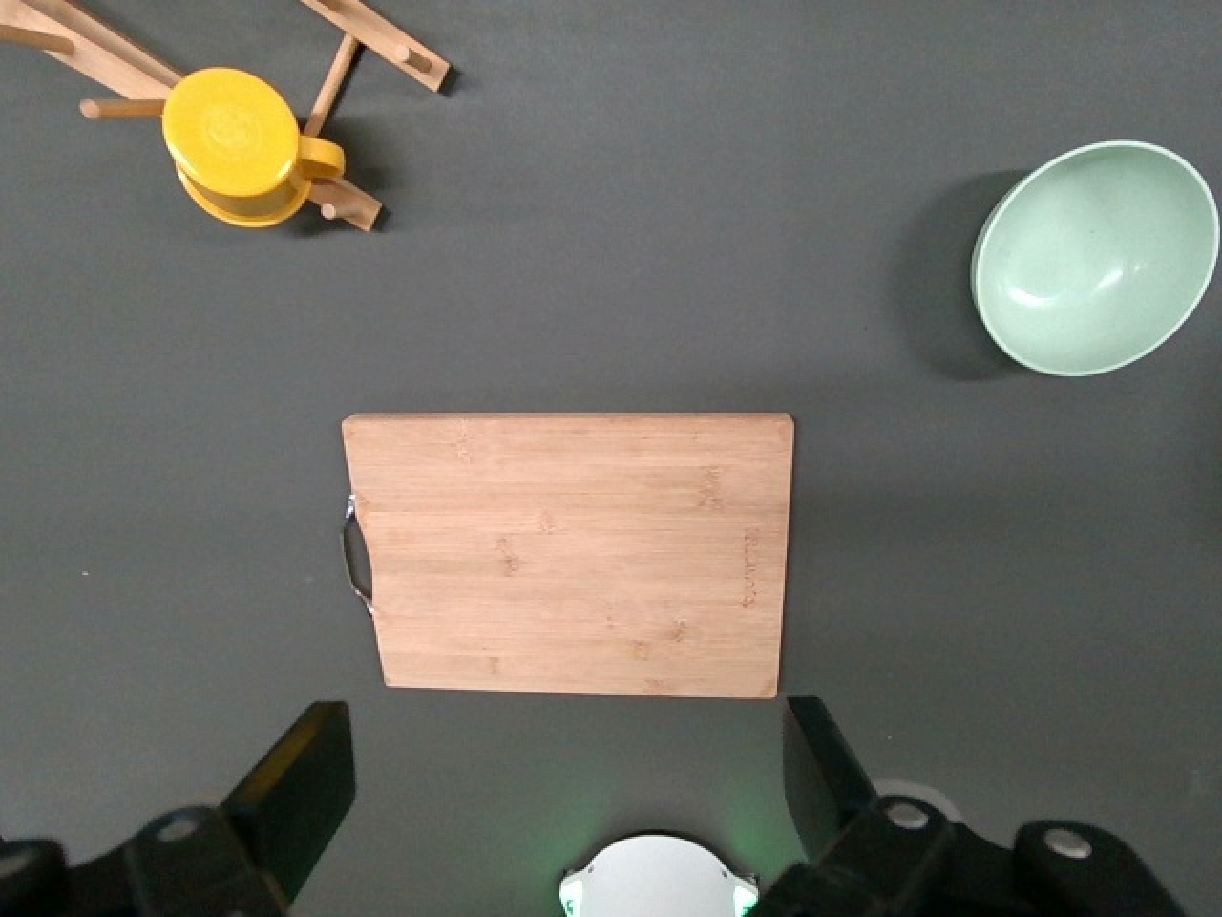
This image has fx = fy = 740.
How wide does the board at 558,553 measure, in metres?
Around 0.326 metres.

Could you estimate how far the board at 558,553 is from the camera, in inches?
Around 22.5 inches.

